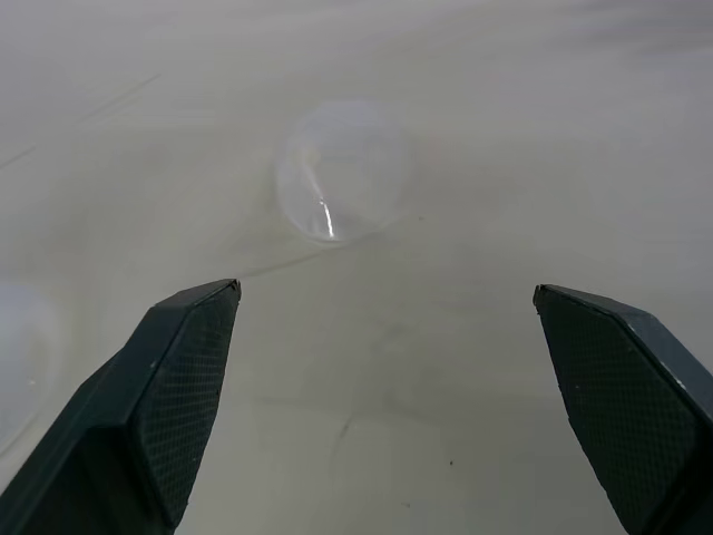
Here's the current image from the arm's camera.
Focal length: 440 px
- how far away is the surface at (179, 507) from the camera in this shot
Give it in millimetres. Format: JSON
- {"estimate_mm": 68}
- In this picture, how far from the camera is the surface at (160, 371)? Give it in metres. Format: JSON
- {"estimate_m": 0.062}
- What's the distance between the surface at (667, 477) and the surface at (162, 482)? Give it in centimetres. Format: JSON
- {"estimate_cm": 7.2}
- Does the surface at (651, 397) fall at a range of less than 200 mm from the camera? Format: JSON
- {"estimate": true}
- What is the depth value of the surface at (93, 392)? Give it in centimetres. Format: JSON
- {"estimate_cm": 5.9}
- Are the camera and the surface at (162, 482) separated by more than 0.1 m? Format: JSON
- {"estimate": false}
